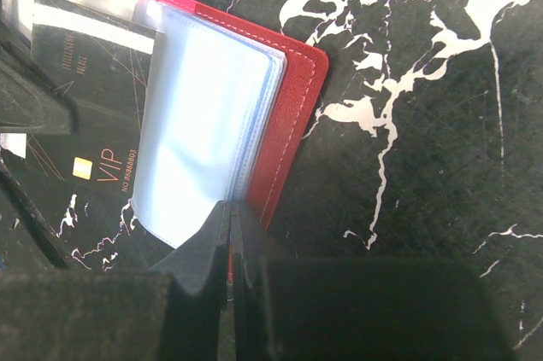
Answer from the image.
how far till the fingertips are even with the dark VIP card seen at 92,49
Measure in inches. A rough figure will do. 2
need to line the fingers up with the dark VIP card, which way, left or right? left
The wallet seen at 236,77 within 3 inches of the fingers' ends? Yes.
